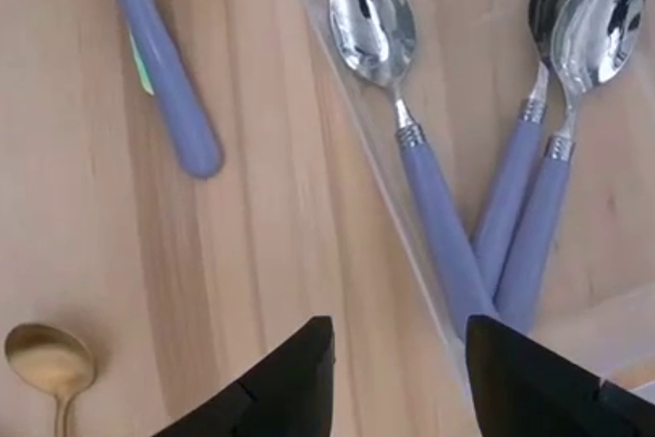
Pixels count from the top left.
Q1. If the goal is to get the lavender handle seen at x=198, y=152 nearer the photo's vertical midline, should I tap its left or right side?
A1. left

Q2. In a selfie-style mirrored version of this photo, is the lavender handle on the left side?
A2. no

